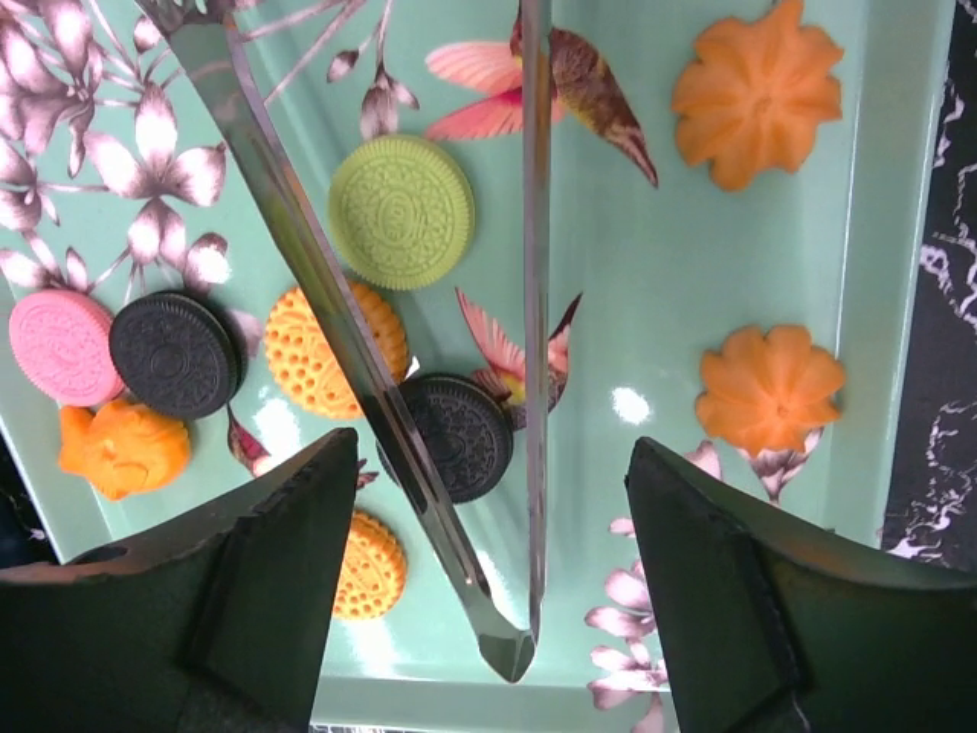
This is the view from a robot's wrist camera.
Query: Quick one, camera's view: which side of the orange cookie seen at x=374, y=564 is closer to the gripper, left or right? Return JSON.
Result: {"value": "right"}
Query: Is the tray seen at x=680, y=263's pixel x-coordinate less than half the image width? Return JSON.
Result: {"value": "no"}
